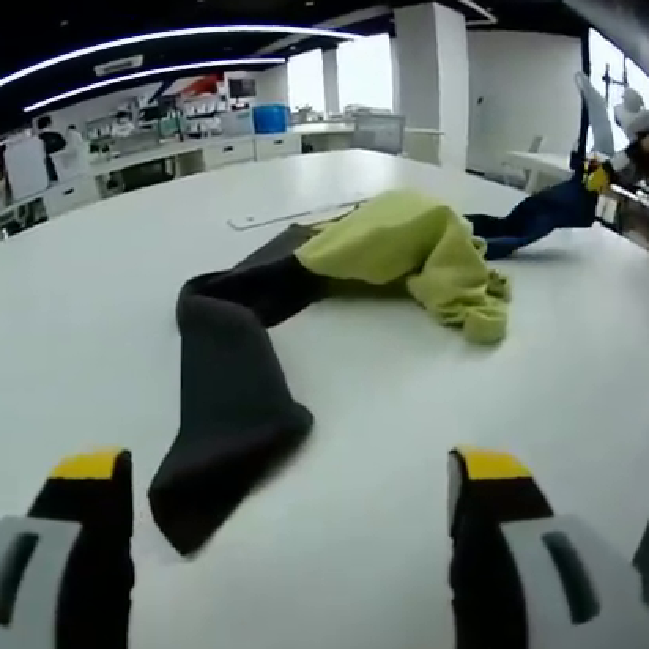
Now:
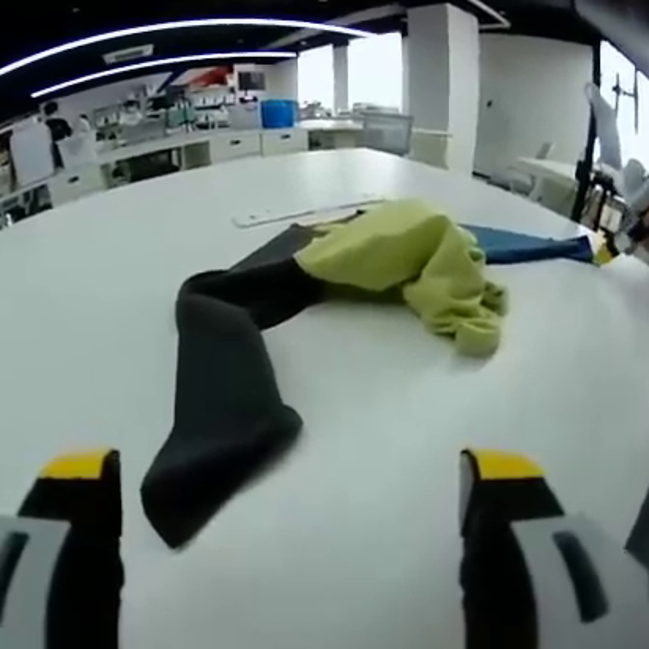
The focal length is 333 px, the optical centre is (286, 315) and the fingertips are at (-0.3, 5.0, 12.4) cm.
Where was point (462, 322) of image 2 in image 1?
[470, 310]
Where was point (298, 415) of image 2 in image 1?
[309, 412]
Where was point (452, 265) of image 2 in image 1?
[456, 254]
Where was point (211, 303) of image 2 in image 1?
[214, 303]
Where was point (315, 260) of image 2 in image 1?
[317, 256]
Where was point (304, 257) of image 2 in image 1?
[305, 253]
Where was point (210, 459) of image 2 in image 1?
[222, 458]
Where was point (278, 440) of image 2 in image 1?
[289, 437]
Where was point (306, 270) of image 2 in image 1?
[308, 266]
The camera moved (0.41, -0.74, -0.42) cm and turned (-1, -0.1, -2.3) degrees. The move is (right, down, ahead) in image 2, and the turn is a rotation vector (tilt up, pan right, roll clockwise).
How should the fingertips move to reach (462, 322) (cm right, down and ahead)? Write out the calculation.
In image 1: (470, 310)
Lens distortion: noticeable, but triangulation still works here
Corrected for the turn = (470, 310) rotated by (1, 0.1, 2.3) degrees = (471, 312)
Disparity in y = 312 - 322 = -10 px
Pixels from centre = 312 - 315 = -3 px
Depth = (focal length * move down - pixels from centre * move ahead) / disparity = (333 * (-0.74) - (-3) * (-0.42)) / (-10) = (-246.42 - 1.26) / (-10) = -247.68 / (-10) = 24.8 cm
Right of the camera ~ 14.6 cm
Down from the camera ~ 0.6 cm
Offset = (right, down, depth) - fingertips = (14.6, 0.6, 24.8) - (-0.3, 5.0, 12.4) = (14.9, -4.4, 12.4) cm
Between the fingers? no
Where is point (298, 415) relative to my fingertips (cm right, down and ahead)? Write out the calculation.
In image 1: (309, 412)
Lens distortion: small
Corrected for the turn = (309, 412) rotated by (1, 0.1, 2.3) degrees = (306, 407)
Disparity in x = 306 - 298 = 8 px, too small to triangulate
Estimated depth ~ 20.6 cm
Right of the camera ~ 0.8 cm
Down from the camera ~ 6.4 cm
Offset = (right, down, depth) - fingertips = (0.8, 6.4, 20.6) - (-0.3, 5.0, 12.4) = (1.1, 1.4, 8.2) cm
Between the fingers? no
